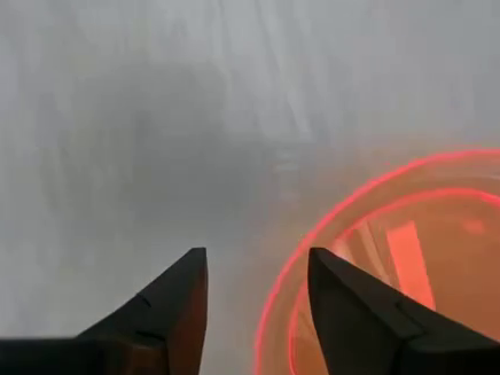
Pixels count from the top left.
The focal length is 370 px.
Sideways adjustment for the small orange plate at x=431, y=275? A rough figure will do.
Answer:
Right by 8 cm.
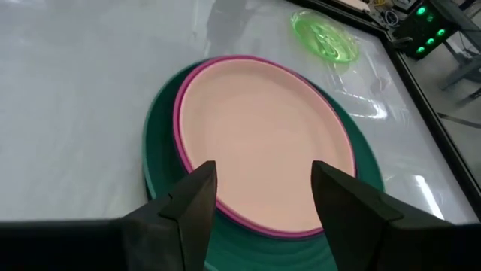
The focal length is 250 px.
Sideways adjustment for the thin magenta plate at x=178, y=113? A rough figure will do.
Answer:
Left by 6 cm.
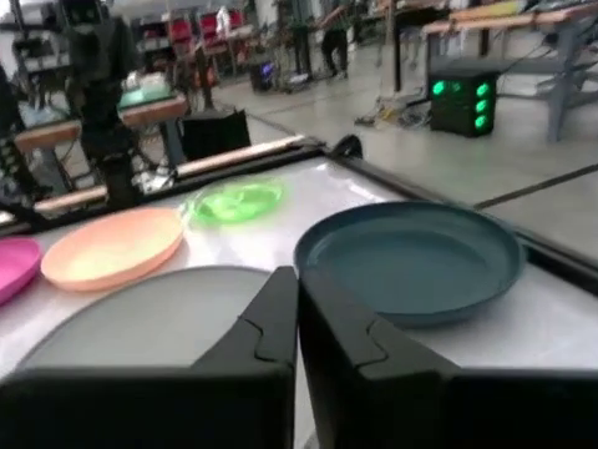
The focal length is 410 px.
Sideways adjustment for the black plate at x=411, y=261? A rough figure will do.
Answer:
Right by 14 cm.
